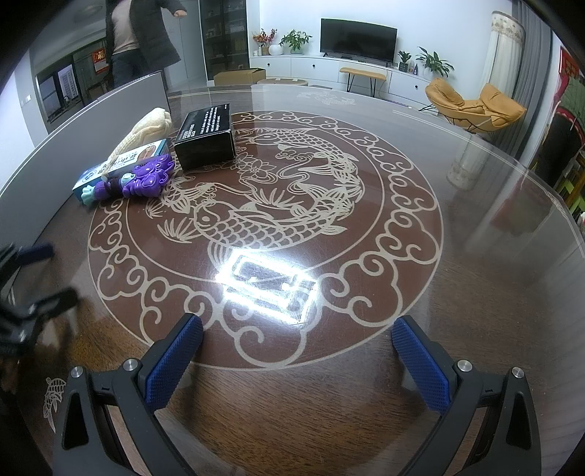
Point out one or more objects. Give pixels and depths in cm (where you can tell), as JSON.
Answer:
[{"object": "round dark table", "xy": [475, 292], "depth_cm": 13.3}, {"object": "cream knitted pouch", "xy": [145, 128], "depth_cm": 22.6}, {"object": "black box", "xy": [205, 134], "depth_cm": 19.7}, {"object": "grey panel", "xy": [109, 106]}, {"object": "purple toy", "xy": [139, 180], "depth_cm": 18.5}]

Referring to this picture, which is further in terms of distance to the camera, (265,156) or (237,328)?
(265,156)

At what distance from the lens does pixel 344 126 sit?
29.0 cm

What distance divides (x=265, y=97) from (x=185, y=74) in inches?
156.50

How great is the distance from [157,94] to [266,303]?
1.441ft

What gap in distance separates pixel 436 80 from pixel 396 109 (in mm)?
1718

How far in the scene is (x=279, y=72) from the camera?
2451mm

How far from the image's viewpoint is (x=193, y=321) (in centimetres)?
10.8

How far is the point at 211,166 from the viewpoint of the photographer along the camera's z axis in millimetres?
225

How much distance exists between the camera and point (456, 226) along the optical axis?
6.85 inches

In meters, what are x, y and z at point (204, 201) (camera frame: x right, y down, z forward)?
(-0.082, -0.044, 0.189)

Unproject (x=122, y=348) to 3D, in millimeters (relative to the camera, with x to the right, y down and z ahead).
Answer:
(-118, 66, 109)

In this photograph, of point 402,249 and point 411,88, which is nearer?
point 402,249

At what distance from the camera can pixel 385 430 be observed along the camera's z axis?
3.39 inches

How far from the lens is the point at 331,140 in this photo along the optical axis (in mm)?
259

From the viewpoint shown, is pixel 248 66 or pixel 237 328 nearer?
pixel 237 328

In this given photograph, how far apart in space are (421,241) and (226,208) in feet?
0.540

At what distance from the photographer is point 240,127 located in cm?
28.7
